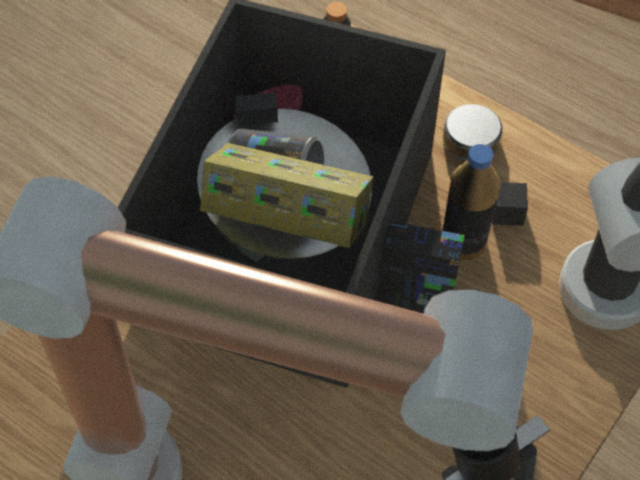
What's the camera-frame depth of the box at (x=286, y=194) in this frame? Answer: Approximately 1.29 meters
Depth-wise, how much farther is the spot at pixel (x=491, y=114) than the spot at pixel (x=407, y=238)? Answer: Approximately 0.28 meters
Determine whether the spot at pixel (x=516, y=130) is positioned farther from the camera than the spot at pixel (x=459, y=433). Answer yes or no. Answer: Yes
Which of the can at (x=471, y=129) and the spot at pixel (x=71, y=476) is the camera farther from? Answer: The can at (x=471, y=129)
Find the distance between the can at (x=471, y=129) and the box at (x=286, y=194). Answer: Approximately 0.41 meters
